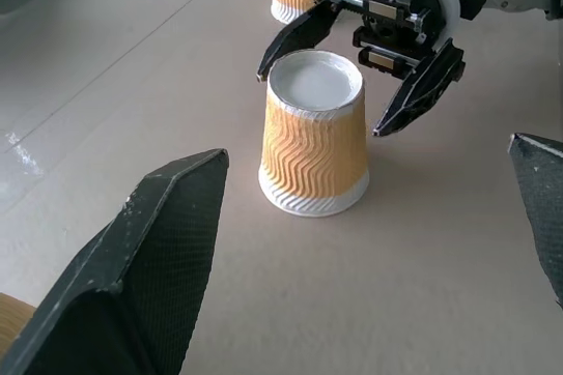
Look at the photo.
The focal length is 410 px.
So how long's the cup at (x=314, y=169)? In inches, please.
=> It measures roughly 4.1 inches.
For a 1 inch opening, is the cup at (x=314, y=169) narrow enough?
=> Nope
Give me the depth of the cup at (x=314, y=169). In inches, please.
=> Approximately 9.6 inches.
